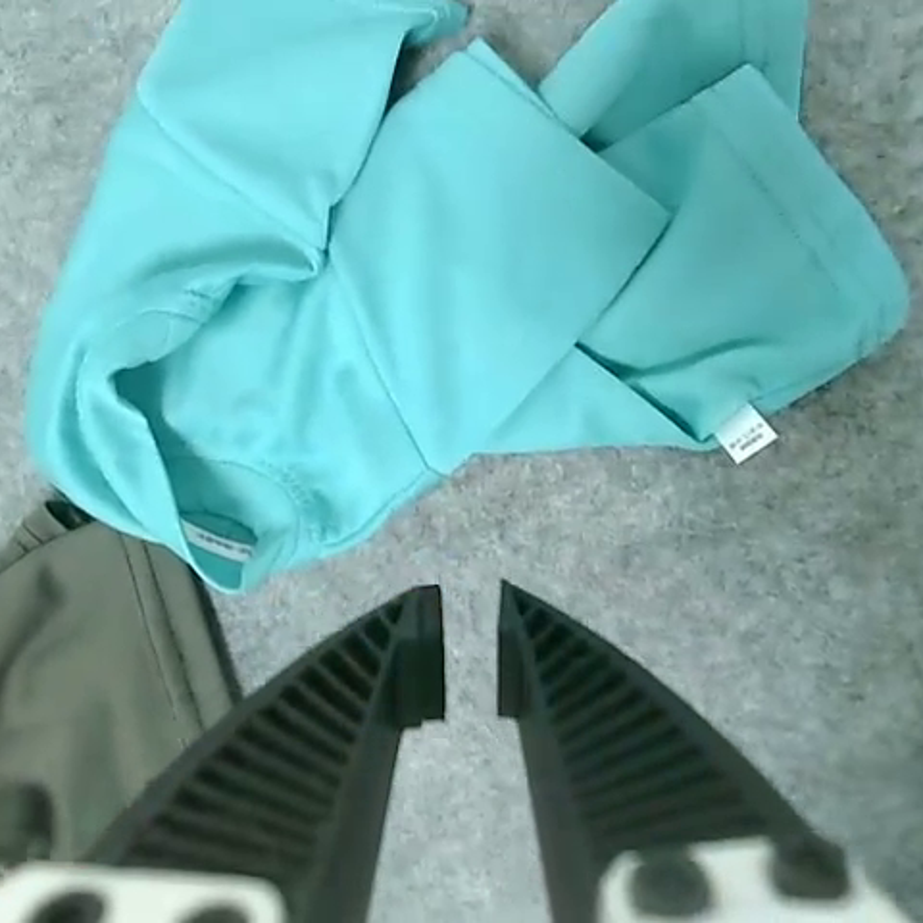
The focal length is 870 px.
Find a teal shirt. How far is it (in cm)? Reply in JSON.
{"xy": [441, 289], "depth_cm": 25.7}
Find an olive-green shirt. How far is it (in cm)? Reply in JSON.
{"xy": [16, 714], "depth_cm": 29.3}
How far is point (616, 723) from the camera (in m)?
0.099
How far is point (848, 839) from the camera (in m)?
0.260
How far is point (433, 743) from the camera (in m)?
0.283
